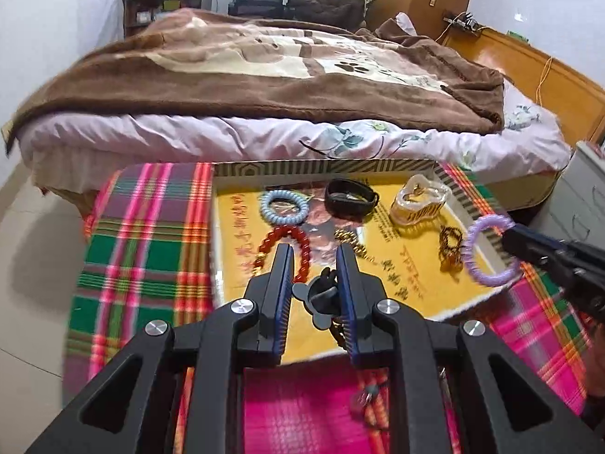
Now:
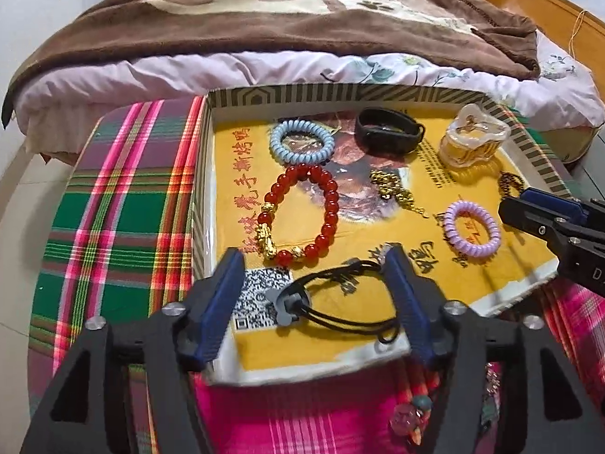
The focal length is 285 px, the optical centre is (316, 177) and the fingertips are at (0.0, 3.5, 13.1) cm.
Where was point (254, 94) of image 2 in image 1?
[248, 168]
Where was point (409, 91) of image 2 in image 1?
[369, 164]
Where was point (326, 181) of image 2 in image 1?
[302, 237]
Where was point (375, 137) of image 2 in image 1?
[340, 204]
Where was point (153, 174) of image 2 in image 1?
[170, 226]
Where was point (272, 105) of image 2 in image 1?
[262, 176]
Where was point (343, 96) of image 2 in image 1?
[317, 170]
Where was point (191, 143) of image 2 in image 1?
[199, 204]
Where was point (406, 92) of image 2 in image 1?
[366, 165]
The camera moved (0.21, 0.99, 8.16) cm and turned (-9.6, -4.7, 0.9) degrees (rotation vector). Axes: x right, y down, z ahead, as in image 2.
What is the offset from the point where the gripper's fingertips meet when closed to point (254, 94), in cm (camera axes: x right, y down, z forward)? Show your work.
Match in image 1: (248, 168)
Lens distortion: too large to triangulate
Estimated depth ≈ 24.8 cm
Right of the camera ≈ -5.7 cm
Down from the camera ≈ -7.6 cm
From the fingertips = (right, down, depth) - fingertips = (-5.7, -7.6, 24.8) - (0.0, 3.5, 13.1) = (-5.7, -11.1, 11.7) cm
Between the fingers? no
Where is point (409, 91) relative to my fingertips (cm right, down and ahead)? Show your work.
Match in image 1: (369, 164)
Lens distortion: too large to triangulate
Estimated depth ≈ 28.4 cm
Right of the camera ≈ 9.9 cm
Down from the camera ≈ -9.3 cm
From the fingertips = (right, down, depth) - fingertips = (9.9, -9.3, 28.4) - (0.0, 3.5, 13.1) = (9.9, -12.8, 15.3) cm
Between the fingers? no
